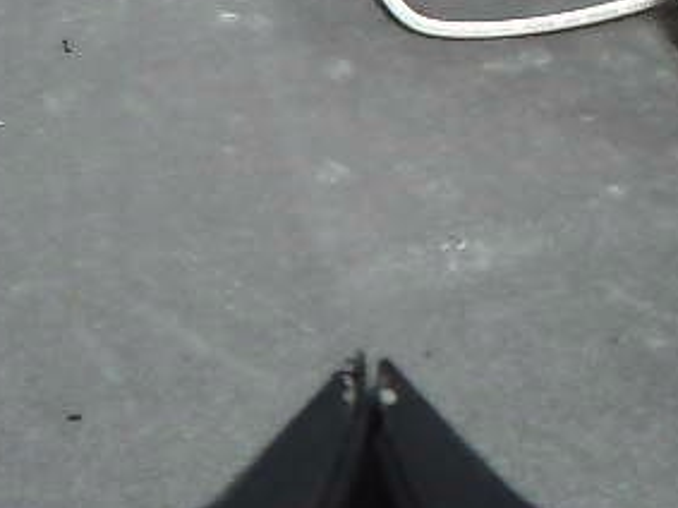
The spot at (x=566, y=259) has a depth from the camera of 35.2 cm.
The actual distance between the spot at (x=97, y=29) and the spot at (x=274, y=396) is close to 26.9 cm.
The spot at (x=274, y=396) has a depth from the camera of 30.8 cm.
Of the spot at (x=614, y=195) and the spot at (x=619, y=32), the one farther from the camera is the spot at (x=619, y=32).
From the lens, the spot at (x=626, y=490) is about 27.6 cm away.
